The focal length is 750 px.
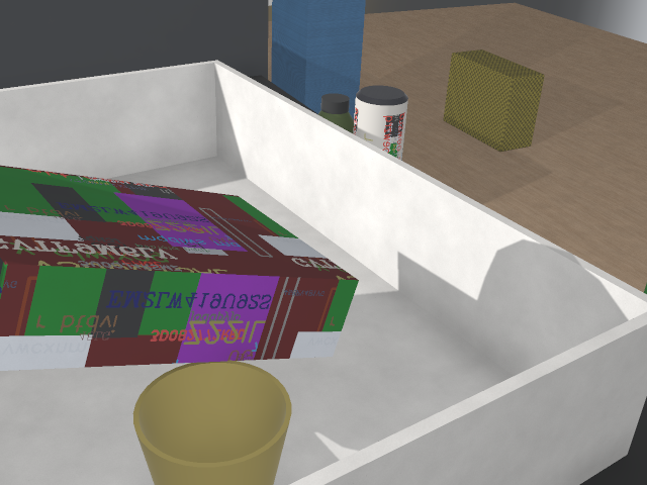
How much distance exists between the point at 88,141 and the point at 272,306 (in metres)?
0.456

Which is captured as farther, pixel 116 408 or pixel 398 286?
pixel 398 286

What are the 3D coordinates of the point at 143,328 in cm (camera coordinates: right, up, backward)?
(-9.8, -4.7, -40.8)

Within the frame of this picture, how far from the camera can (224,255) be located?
0.457m

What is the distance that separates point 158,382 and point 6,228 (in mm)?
121

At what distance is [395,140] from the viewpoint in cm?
75.8

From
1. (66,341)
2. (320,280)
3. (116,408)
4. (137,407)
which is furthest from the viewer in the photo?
(116,408)

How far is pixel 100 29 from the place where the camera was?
108.2cm

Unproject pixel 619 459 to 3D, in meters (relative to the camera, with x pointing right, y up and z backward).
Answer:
(0.201, -0.147, -0.508)

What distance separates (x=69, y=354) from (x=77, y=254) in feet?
0.171

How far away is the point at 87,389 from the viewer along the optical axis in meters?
0.541

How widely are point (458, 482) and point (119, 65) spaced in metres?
0.907

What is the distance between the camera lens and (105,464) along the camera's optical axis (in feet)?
1.575

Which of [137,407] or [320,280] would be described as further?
[320,280]

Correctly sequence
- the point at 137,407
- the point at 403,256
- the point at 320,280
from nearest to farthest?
the point at 137,407, the point at 320,280, the point at 403,256

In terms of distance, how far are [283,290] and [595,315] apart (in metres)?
0.210

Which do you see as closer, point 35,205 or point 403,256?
point 35,205

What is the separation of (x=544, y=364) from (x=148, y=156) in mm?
594

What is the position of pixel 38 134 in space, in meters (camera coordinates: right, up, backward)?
(-0.300, 0.114, -0.788)

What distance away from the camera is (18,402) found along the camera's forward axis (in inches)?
20.72

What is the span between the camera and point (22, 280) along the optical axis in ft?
1.167

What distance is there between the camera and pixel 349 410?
0.534 metres

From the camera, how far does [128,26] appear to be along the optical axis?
109.9 centimetres
